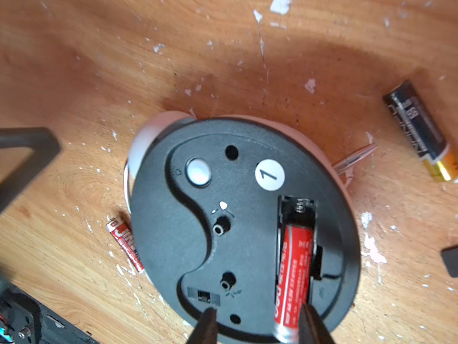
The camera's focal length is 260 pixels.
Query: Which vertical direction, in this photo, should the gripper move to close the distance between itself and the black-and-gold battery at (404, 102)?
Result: Up.
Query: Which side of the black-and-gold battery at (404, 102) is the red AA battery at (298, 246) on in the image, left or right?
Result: Left.
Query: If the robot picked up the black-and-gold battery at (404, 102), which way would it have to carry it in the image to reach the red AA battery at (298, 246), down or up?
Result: Down.
